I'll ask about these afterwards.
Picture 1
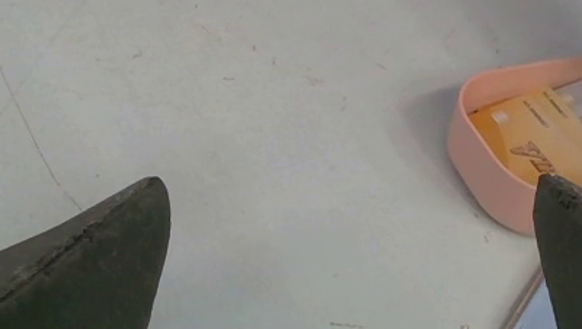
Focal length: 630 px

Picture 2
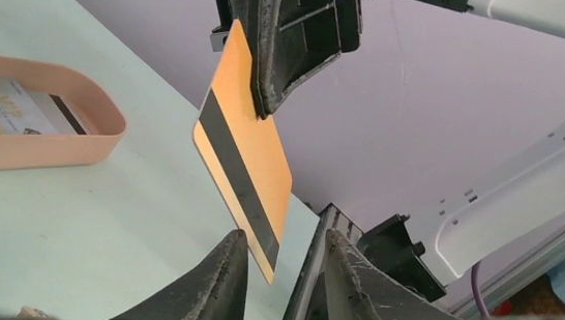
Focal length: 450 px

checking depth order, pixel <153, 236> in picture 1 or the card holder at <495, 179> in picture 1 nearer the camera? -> pixel <153, 236> in picture 1
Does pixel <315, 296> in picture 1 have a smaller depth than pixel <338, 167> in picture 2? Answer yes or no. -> yes
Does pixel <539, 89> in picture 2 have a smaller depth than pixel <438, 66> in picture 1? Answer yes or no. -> no
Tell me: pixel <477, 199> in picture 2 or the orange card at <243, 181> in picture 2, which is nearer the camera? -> orange card at <243, 181> in picture 2
